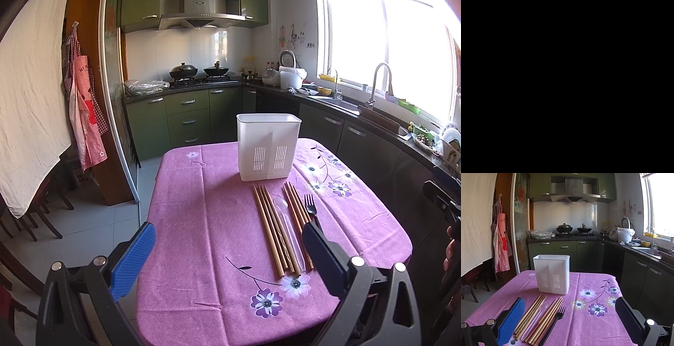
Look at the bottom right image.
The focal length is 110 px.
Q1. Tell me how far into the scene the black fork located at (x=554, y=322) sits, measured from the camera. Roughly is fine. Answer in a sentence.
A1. The camera is separated from the black fork located at (x=554, y=322) by 1 foot.

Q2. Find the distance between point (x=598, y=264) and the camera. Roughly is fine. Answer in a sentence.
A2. The distance between the lens and point (x=598, y=264) is 7 feet.

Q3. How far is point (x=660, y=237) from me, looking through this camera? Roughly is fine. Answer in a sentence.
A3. The depth of point (x=660, y=237) is 4 feet.

